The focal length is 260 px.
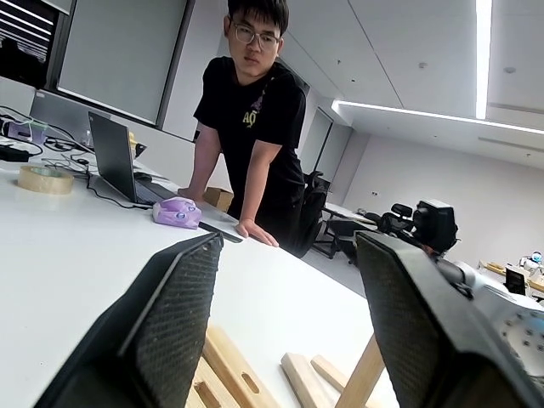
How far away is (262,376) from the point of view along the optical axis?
13.59 inches

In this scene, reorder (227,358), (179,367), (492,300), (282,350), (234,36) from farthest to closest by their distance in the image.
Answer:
(234,36) → (282,350) → (227,358) → (492,300) → (179,367)

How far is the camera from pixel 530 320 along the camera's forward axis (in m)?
0.240

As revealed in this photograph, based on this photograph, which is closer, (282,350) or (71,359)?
(71,359)

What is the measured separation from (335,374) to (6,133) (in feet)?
4.852

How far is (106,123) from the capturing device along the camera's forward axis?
82.6cm

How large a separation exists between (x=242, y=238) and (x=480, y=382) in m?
0.840

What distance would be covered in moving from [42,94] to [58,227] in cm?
113.8

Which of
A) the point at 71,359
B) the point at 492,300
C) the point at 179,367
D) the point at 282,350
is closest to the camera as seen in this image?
the point at 71,359

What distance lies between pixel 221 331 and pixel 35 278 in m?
0.275

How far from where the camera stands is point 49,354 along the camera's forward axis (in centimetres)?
26.7

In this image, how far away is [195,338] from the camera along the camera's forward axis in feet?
0.256

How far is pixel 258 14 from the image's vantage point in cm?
77.7

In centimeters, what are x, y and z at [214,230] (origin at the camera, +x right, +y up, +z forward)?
(-21.5, -3.0, 83.1)

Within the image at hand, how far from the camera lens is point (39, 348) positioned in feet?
0.886

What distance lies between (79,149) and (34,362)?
1.362 metres

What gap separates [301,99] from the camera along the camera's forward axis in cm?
96.1

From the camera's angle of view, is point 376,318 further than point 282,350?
No

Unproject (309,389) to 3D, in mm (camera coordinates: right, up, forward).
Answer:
(35, -210, 323)

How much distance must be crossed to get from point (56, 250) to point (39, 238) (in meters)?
0.052

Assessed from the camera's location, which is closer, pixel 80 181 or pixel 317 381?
pixel 317 381

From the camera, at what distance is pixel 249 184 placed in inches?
38.20

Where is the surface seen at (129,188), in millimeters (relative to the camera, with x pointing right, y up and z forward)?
(-494, 108, 842)
